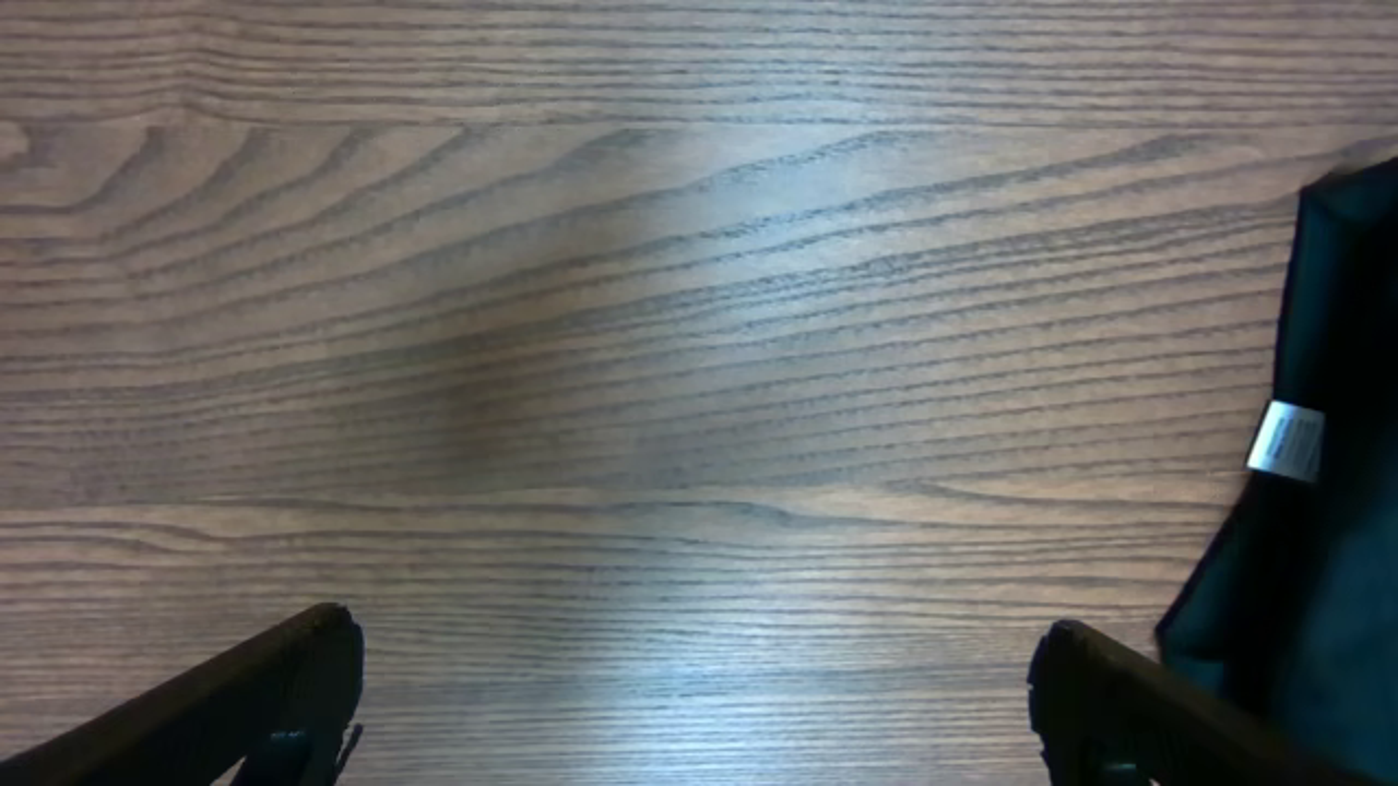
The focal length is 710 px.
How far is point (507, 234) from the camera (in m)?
0.229
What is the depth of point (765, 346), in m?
0.241
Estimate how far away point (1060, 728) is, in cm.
8.8
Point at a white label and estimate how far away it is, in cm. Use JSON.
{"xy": [1283, 455], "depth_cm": 25.8}
